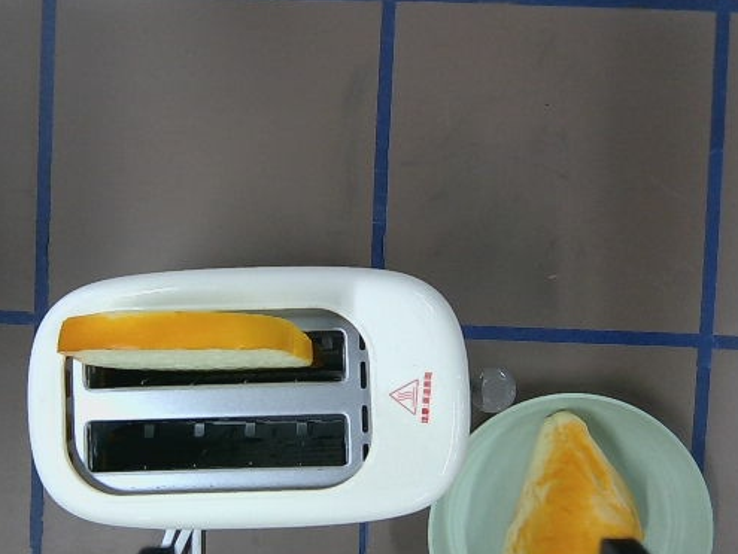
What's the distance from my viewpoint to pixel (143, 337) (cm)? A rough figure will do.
Roughly 28 cm
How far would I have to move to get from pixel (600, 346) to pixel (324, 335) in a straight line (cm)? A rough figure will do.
Roughly 25 cm
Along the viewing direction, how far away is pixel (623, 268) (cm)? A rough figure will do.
Roughly 51 cm
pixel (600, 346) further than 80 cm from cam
No
